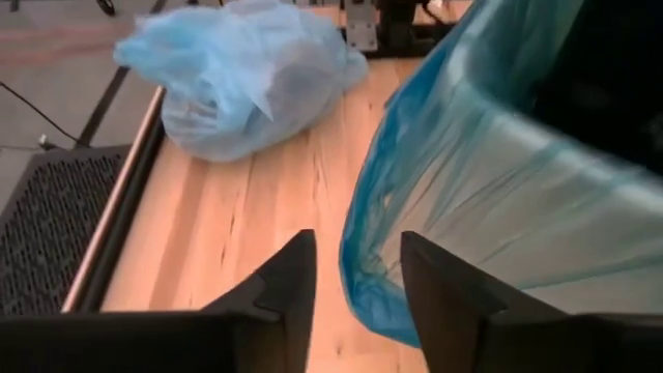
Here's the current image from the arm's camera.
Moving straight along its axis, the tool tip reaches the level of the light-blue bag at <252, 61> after 33 centimeters.
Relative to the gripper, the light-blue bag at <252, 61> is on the left.
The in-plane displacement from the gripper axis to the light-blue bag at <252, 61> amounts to 11 centimeters to the left and 6 centimeters up.
